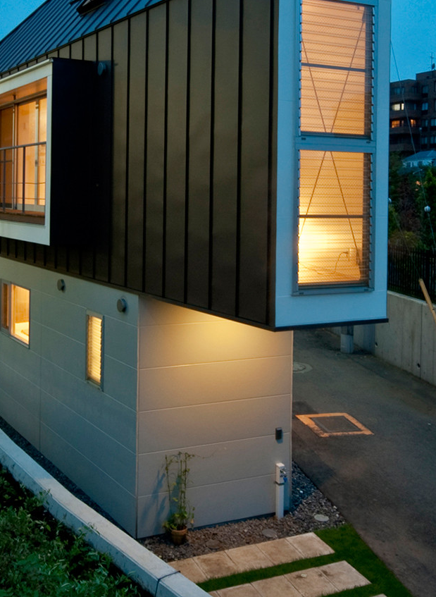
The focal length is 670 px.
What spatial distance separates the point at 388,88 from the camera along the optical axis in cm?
595

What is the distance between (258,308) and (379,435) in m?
5.83

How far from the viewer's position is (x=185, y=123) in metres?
6.17

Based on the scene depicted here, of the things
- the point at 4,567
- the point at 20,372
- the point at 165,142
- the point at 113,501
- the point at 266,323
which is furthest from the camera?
the point at 20,372

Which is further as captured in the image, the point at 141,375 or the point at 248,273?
the point at 141,375

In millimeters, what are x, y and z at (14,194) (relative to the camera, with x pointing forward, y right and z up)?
(10233, -3208, 1632)

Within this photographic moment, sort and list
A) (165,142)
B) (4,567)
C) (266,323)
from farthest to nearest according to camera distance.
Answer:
(165,142) → (266,323) → (4,567)

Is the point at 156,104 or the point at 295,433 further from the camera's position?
the point at 295,433

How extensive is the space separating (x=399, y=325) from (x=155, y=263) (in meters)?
8.90

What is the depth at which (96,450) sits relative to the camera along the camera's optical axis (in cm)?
801

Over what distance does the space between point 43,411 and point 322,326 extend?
210 inches

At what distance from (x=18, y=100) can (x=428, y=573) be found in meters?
8.13

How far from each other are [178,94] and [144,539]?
454 cm

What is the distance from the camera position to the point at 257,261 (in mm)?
5475

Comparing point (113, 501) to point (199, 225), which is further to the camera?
point (113, 501)

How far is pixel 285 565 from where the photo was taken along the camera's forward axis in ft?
22.3

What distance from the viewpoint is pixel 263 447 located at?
7814mm

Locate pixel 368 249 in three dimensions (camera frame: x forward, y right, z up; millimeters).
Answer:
(5967, 1313, 441)

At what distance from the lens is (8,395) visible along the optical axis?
1081 centimetres

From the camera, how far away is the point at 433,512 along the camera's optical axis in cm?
814

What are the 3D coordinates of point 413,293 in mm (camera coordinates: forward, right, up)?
(14612, 4145, 148)

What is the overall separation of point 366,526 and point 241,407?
6.02 feet

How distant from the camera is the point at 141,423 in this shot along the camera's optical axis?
7071 mm
